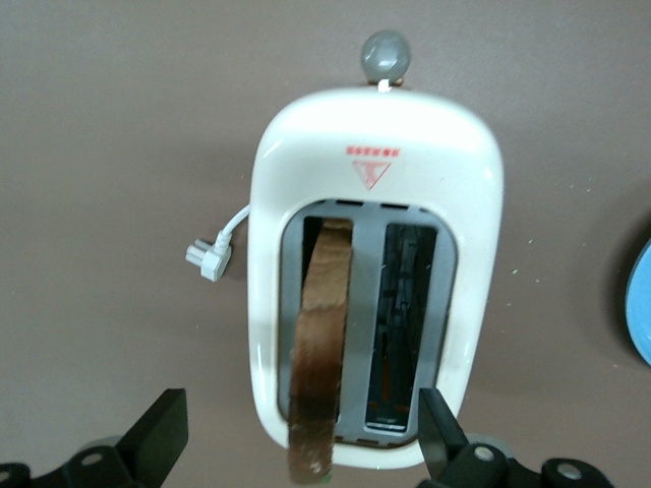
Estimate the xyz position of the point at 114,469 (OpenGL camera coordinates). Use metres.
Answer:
(-0.055, -0.056, -0.099)

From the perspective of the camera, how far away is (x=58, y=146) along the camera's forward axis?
37.1 centimetres

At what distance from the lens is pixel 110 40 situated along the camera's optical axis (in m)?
0.335

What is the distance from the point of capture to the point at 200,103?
34.2 centimetres

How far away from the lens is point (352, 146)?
179mm

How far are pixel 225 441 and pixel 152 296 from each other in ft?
0.646

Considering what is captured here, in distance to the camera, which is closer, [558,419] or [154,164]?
[154,164]

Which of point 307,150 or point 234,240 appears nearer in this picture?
point 307,150

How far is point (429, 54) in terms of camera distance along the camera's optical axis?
30.8 cm

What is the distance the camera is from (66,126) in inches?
14.33

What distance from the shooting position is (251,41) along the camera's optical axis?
321mm

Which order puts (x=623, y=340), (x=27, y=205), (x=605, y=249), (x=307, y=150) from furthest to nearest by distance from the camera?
(x=27, y=205)
(x=623, y=340)
(x=605, y=249)
(x=307, y=150)

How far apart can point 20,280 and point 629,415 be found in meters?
0.647

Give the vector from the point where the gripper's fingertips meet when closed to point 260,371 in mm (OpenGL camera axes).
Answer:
(-29, -10, -65)

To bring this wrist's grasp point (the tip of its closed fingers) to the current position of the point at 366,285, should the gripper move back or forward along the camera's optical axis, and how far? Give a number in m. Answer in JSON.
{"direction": "forward", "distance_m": 0.043}

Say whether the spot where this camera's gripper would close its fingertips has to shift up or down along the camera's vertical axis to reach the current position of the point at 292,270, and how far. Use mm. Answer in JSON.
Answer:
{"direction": "up", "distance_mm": 50}

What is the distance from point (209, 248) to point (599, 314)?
0.364 meters

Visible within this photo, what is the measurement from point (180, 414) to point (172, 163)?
0.273 m

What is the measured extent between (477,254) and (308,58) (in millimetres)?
221

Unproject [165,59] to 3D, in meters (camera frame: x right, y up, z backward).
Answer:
(-0.140, 0.161, -0.334)

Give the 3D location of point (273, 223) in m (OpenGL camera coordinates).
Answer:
(-0.028, 0.013, -0.198)

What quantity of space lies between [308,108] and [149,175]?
247mm

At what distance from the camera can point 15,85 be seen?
1.172 feet

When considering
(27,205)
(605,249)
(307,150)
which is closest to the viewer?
(307,150)

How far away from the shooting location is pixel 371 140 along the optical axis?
178 millimetres

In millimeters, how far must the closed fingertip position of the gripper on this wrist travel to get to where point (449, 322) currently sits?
85

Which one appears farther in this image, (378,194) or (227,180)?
(227,180)
